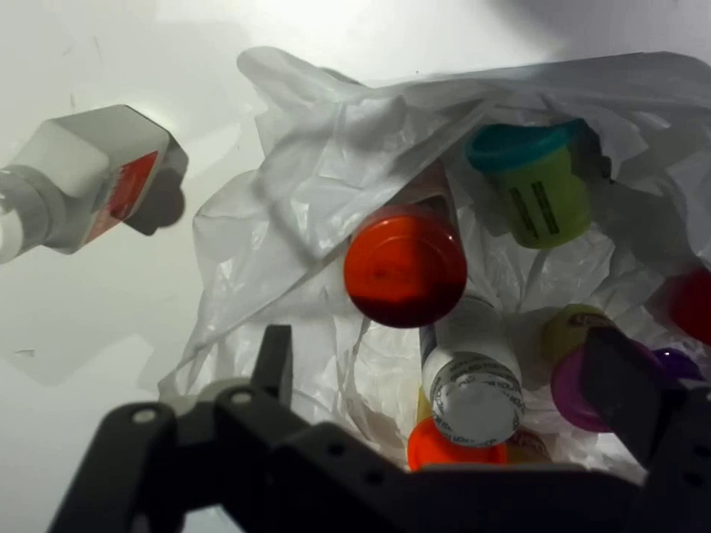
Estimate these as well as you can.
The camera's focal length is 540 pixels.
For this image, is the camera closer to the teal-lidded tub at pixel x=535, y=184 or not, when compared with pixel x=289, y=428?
No.
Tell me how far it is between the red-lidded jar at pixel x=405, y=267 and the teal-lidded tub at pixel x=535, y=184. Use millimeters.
89 millimeters.
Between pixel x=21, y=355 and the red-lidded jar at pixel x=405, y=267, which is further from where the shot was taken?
Pixel x=21, y=355.
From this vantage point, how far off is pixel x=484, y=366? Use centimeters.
24.0 centimeters.
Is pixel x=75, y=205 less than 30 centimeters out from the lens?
Yes.
